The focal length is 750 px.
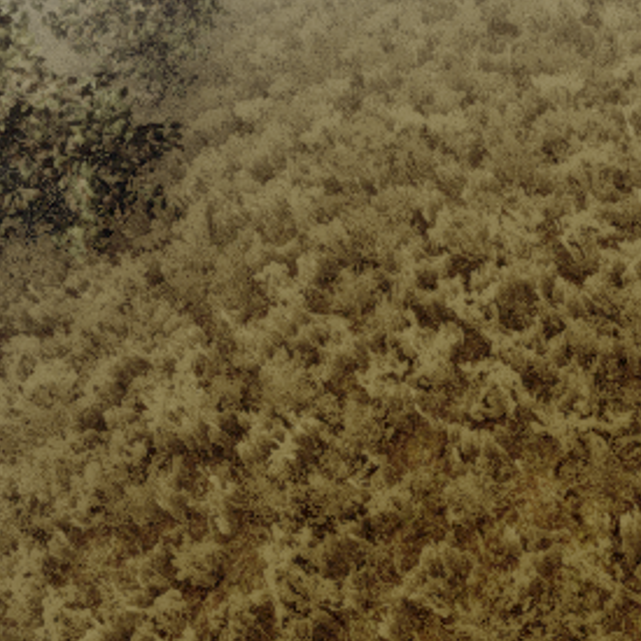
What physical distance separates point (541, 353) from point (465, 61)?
4.18 m

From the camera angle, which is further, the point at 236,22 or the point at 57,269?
the point at 236,22

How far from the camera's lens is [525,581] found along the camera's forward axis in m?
4.84

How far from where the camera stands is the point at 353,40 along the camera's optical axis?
944 cm

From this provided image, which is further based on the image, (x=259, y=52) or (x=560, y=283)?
(x=259, y=52)

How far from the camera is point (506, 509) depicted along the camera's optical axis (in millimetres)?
5468

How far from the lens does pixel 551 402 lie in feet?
17.6

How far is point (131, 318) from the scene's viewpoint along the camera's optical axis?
814 centimetres

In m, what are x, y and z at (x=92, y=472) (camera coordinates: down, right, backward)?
(1.13, -1.80, -6.39)

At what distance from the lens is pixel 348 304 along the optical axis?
7325 mm

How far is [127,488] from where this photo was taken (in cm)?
622

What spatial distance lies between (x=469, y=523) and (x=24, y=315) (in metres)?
5.94

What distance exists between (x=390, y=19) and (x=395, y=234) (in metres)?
4.78

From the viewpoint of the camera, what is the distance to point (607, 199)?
264 inches

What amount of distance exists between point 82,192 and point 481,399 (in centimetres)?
467

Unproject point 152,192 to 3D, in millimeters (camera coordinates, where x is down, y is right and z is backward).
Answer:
(-1509, -1892, -8479)

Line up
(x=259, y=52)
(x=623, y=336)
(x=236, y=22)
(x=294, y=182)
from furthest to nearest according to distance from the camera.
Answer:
(x=236, y=22), (x=259, y=52), (x=294, y=182), (x=623, y=336)

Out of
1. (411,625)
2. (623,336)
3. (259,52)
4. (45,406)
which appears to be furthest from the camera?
(259,52)

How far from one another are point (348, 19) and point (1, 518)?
7.57 metres

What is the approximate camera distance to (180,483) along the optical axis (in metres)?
6.57

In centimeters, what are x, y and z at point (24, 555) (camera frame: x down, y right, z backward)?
(170, -222, -621)

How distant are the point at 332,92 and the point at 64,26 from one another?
152 inches

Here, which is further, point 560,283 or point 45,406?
point 45,406
